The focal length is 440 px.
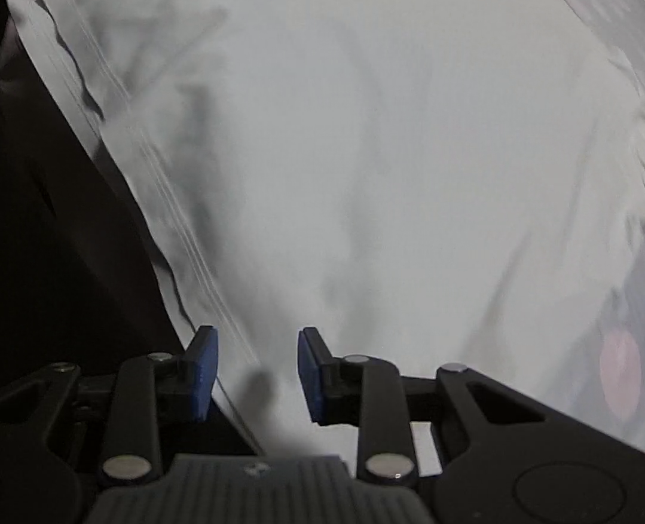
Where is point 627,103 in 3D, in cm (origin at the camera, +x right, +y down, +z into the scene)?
(39.1, -18.5, 44.0)

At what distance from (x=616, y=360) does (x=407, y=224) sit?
0.629ft

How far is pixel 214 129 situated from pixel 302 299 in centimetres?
10.1

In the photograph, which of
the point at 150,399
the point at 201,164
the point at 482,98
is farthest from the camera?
the point at 482,98

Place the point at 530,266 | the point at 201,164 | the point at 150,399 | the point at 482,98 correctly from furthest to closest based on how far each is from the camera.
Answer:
the point at 482,98
the point at 530,266
the point at 201,164
the point at 150,399

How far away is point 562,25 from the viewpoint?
0.458 meters

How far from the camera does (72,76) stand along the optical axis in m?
0.224

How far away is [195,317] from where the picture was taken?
0.198 m

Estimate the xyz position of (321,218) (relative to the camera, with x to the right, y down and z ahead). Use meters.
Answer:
(0.000, -0.022, 0.227)

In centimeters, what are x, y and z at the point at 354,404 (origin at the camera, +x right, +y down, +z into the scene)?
(0.8, 3.2, 9.9)

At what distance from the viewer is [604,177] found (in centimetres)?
33.9

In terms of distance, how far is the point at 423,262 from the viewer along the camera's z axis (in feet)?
0.775

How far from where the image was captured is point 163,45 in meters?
0.240

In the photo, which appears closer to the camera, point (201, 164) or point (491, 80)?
point (201, 164)

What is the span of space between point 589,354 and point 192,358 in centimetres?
26.5

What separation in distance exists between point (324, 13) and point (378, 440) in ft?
1.032

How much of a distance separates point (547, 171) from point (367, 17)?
18.2 cm

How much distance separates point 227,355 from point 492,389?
0.430 feet

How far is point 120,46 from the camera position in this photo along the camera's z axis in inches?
9.20

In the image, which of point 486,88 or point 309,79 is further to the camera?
point 486,88

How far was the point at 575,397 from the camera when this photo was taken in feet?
0.795

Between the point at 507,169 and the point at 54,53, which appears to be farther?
the point at 507,169

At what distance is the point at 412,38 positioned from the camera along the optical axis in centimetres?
31.9
